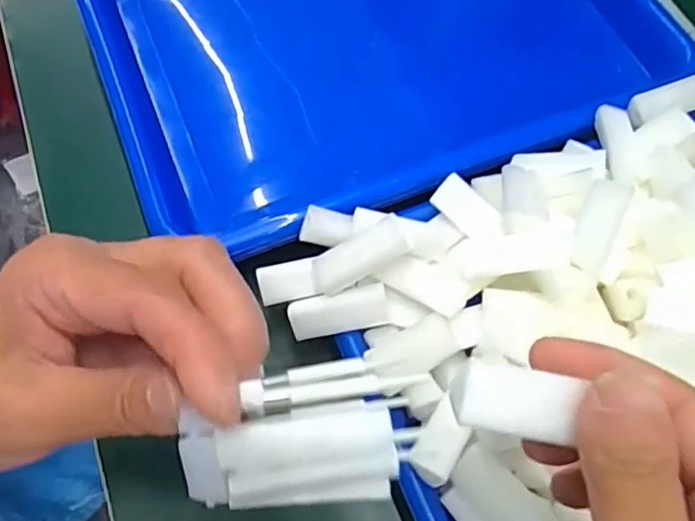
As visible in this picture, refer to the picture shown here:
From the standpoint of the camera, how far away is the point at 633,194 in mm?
280

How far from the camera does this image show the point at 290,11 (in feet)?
1.569

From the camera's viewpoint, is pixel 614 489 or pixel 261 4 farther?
pixel 261 4

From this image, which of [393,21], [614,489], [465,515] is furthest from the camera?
[393,21]

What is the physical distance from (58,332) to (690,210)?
0.813ft

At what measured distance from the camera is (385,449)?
164 mm

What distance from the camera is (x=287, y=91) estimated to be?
52.8cm

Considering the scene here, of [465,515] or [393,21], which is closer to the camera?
[465,515]

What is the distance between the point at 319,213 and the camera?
300 mm

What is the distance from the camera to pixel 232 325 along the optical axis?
17.6cm

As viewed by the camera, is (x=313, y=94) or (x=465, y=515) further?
(x=313, y=94)

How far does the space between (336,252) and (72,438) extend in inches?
5.51

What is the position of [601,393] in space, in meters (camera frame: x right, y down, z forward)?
(0.064, 0.033, 0.155)

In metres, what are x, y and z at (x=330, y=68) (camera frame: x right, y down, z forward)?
(-0.014, -0.161, 0.521)

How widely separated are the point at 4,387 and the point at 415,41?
0.422 metres

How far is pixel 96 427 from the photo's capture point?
178 mm

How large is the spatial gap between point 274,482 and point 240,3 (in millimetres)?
394

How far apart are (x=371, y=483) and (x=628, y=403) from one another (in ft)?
0.232

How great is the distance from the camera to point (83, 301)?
0.564 ft

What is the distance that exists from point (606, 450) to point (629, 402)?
1.3 cm

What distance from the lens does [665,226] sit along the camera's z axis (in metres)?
0.269

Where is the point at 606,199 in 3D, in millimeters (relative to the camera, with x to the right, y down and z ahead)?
(117, -28, 278)

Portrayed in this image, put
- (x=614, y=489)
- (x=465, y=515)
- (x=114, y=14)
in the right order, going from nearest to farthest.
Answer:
(x=614, y=489), (x=465, y=515), (x=114, y=14)
